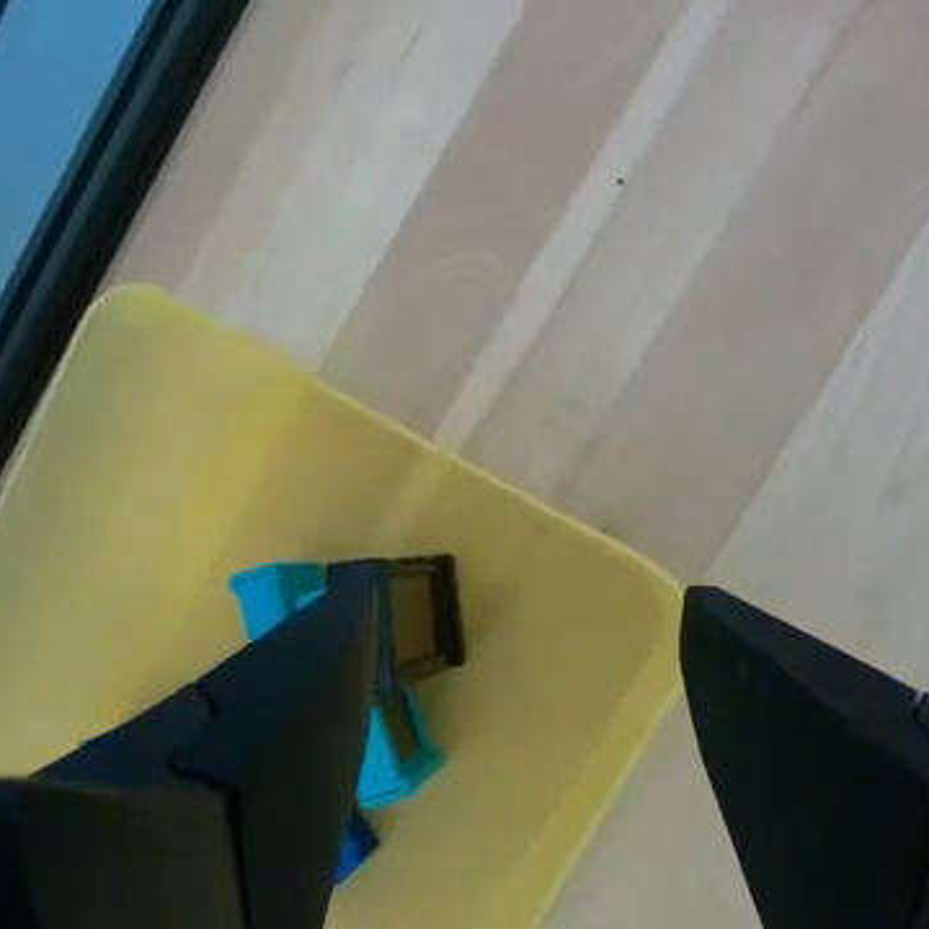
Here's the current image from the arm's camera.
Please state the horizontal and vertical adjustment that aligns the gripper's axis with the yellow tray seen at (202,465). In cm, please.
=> left by 9.9 cm, down by 4.4 cm
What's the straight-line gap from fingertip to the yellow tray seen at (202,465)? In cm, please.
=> 21.3 cm
